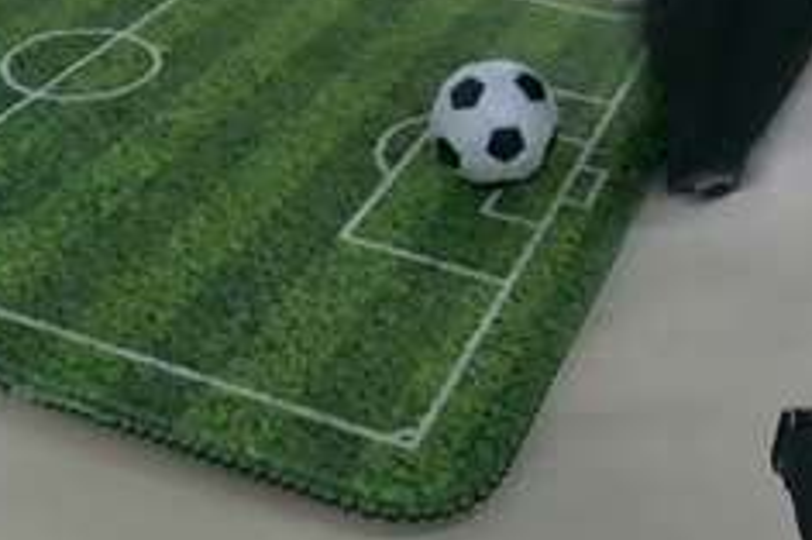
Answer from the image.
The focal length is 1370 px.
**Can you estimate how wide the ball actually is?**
approx. 0.024 metres

